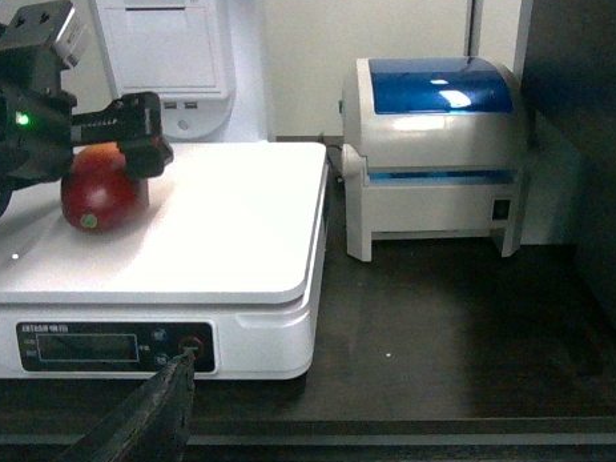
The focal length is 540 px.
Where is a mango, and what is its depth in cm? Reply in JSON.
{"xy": [101, 193], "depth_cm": 37.0}
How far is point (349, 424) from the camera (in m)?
0.366
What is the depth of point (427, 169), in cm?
48.9
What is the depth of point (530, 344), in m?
0.431
